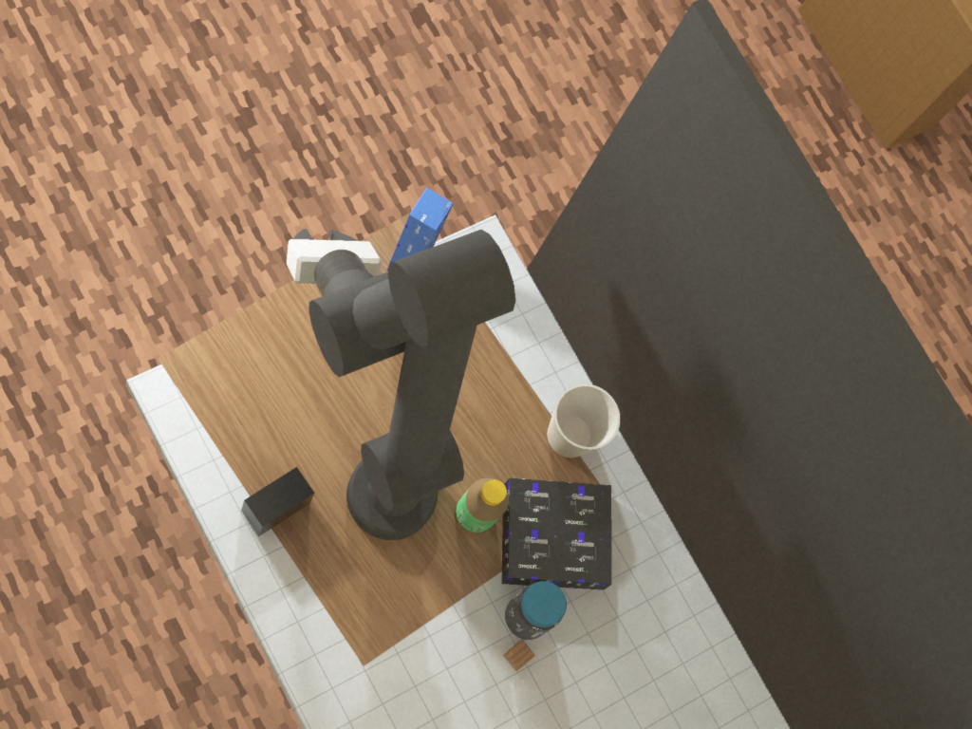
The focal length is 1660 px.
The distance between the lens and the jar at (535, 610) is 2.05 metres.
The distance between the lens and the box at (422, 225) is 2.09 metres.
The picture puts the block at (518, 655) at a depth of 2.12 metres.
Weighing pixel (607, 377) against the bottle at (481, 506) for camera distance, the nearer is the bottle at (481, 506).
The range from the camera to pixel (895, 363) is 1.91 metres.
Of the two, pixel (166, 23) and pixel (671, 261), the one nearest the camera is pixel (671, 261).
